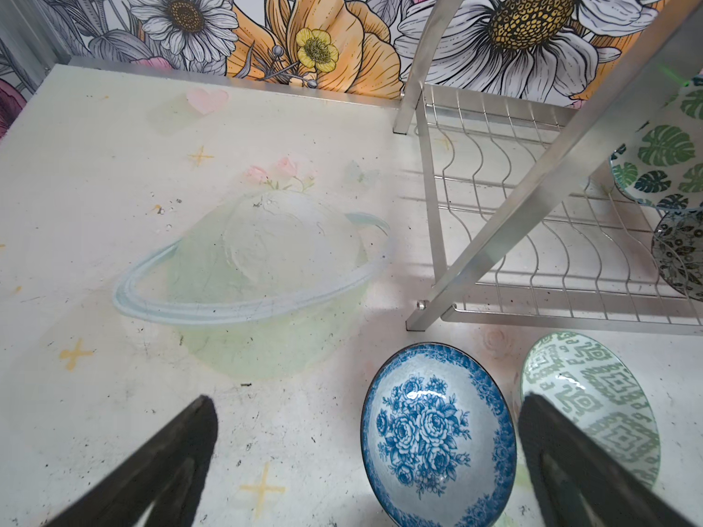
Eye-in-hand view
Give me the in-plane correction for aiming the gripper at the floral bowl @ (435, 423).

Correction is 0.059 m right and 0.170 m down.

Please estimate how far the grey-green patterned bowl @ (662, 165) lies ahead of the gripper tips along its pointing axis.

0.289 m more.

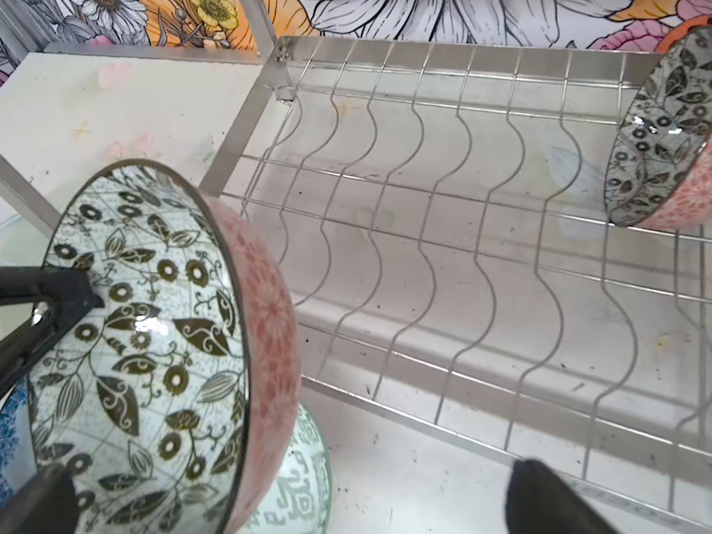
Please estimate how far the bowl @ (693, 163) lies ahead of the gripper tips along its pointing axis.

0.167 m more.

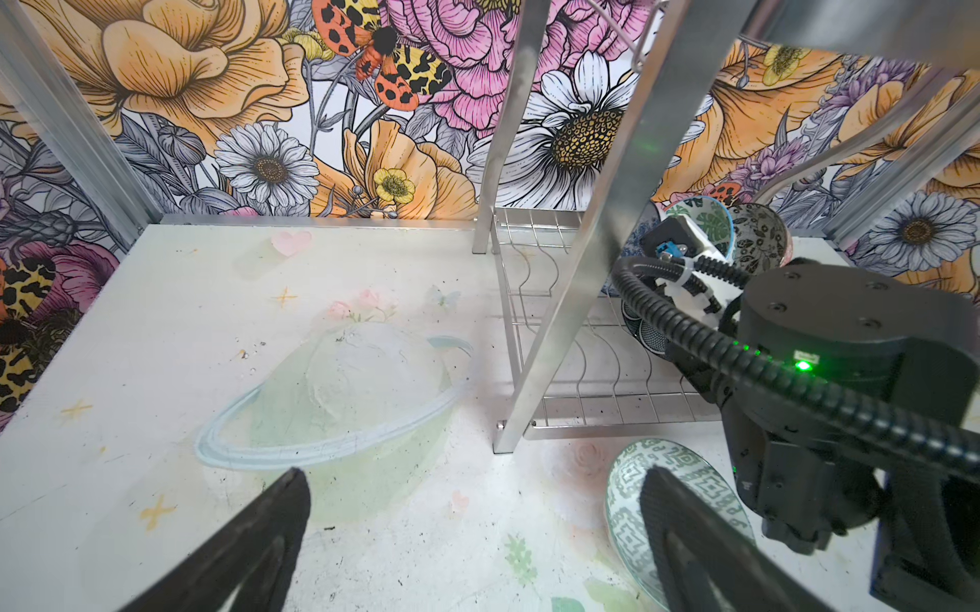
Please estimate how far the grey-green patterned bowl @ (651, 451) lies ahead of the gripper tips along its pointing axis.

0.157 m more.

